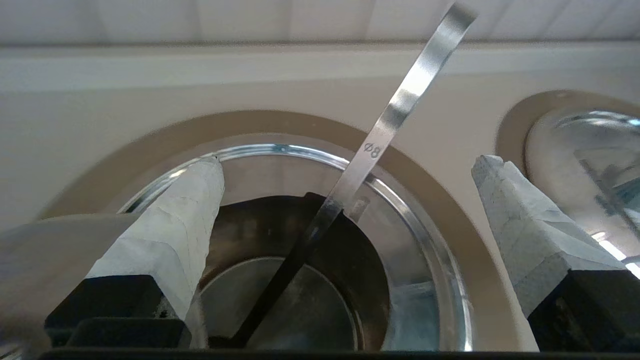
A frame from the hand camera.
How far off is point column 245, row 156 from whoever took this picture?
Its depth is about 25.6 cm.
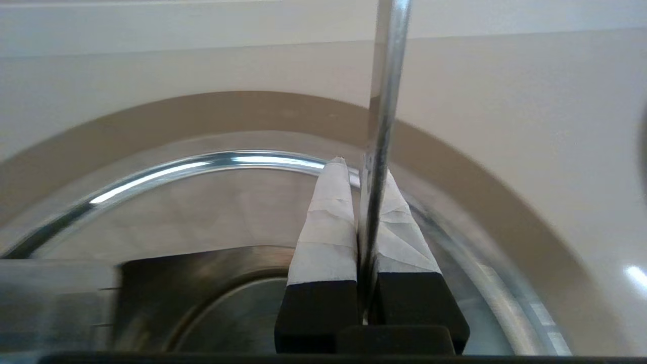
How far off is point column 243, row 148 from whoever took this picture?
Its depth is about 17.5 cm.
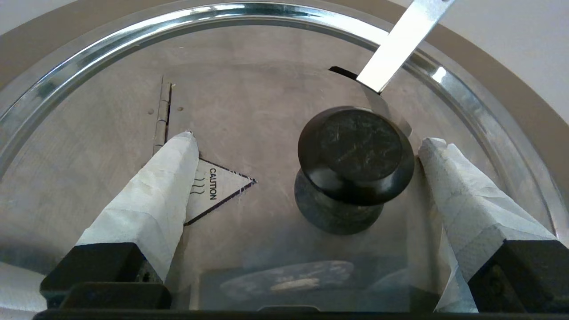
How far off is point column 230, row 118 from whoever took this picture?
Its depth is about 14.7 cm.
